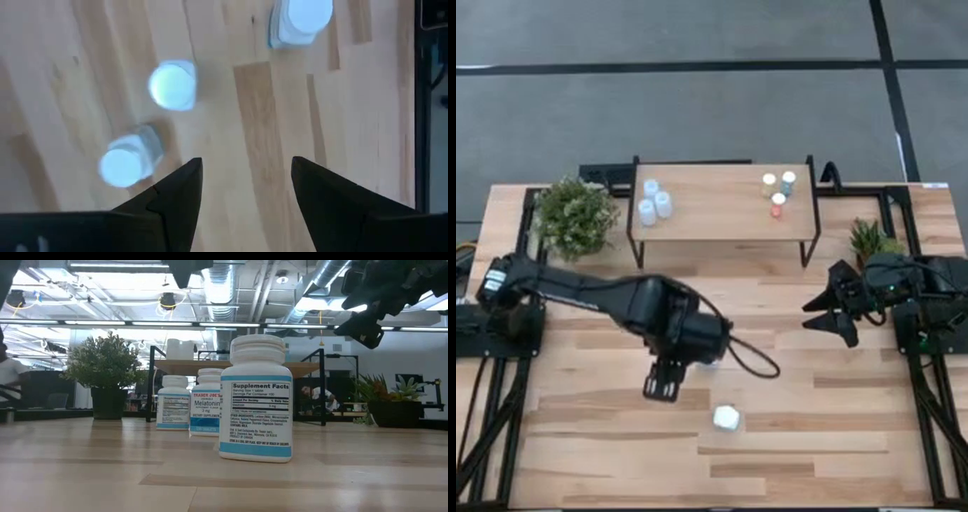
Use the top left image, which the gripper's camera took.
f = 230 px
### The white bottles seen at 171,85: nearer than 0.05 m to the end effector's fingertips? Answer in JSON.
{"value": false}

